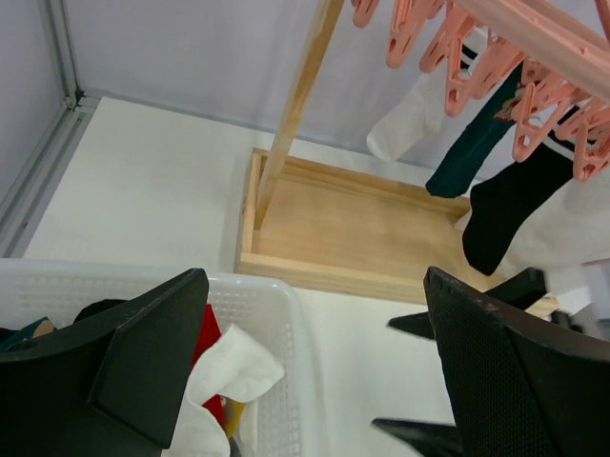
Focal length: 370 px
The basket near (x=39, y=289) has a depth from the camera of 384mm.
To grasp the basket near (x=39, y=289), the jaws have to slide left.
